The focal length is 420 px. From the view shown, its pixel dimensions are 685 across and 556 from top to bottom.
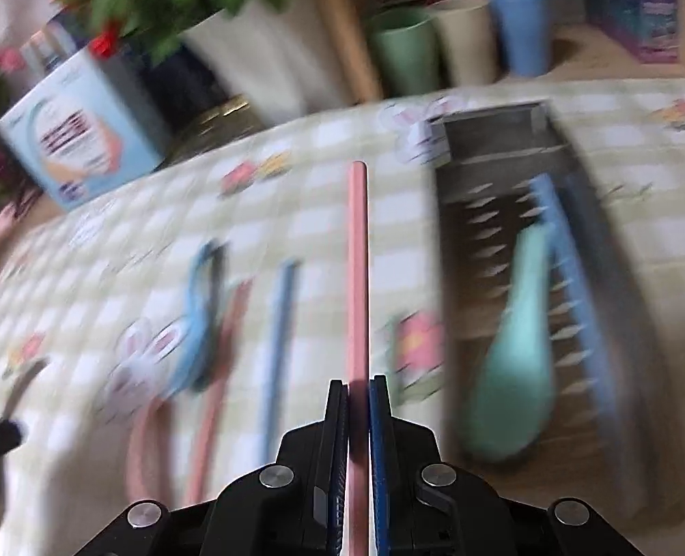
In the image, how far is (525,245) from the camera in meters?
0.22

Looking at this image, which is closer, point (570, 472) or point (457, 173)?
point (570, 472)

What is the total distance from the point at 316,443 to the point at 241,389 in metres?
0.17

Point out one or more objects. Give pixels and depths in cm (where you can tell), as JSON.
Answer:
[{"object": "metal tray", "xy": [623, 387], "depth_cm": 16.6}, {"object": "pink chopstick", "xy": [357, 265]}, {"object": "green spoon", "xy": [518, 367], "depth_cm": 18.1}, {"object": "blue chopstick", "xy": [572, 278], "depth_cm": 21.2}]

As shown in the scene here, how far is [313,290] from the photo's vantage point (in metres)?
0.28

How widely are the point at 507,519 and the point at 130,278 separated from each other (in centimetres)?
39.3

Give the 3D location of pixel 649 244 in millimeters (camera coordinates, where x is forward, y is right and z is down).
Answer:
(210, 189, -23)

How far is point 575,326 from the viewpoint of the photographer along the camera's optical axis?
19.8 centimetres

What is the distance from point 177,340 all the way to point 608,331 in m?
0.28

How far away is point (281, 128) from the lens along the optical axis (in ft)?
1.46

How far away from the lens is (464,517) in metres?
0.06

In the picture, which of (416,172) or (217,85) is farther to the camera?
(217,85)

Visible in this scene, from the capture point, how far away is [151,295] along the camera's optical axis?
0.34m

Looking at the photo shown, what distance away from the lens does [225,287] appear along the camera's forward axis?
312 mm

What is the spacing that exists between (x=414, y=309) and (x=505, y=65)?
0.38 m

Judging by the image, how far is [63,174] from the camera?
61.9 cm

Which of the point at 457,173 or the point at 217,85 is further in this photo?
the point at 217,85

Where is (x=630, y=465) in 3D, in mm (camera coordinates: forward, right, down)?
(142, 128, 83)
